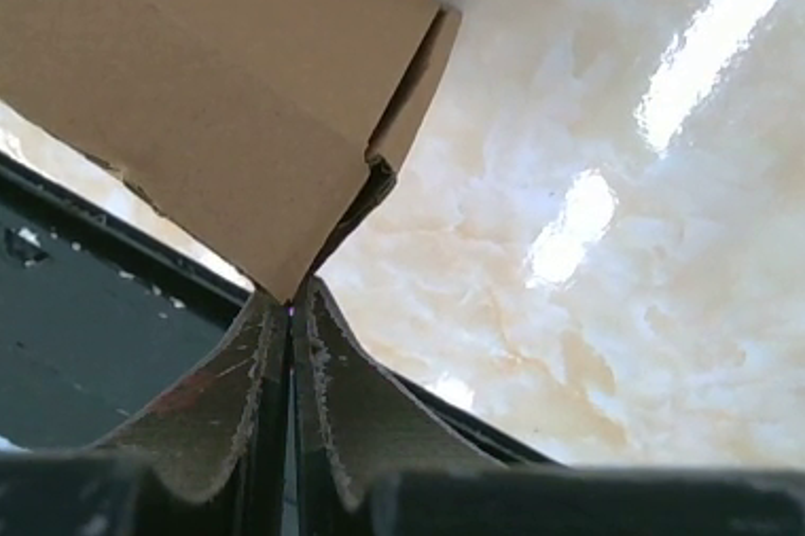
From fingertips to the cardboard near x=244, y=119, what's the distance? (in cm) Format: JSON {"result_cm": 3.2}
